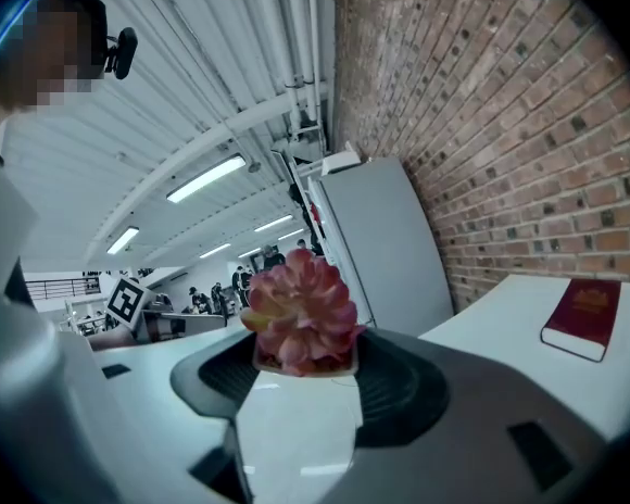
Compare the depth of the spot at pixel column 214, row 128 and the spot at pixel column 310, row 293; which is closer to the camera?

spot at pixel column 310, row 293

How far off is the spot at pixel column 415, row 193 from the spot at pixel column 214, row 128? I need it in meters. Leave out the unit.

2.14

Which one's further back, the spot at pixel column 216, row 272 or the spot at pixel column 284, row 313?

spot at pixel column 216, row 272

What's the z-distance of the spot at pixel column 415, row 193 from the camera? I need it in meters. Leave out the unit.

0.83

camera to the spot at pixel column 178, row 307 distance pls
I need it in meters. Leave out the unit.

4.52

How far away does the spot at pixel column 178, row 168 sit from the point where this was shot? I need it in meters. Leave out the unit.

1.53

